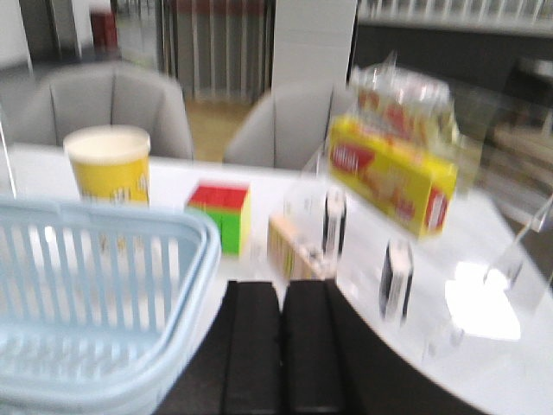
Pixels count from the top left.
Query: Looking at the tissue, how wide is it? Use cm. Answer in JSON.
Result: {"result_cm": 3.3}
Query: Which one is closer up, the colour cube or the tissue? Answer in JSON.
Result: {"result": "tissue"}
Query: Which has more distance from the camera: the yellow nabati box at pixel [394, 176] or the tan box at pixel [289, 246]? Answer in JSON.
Result: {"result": "tan box"}
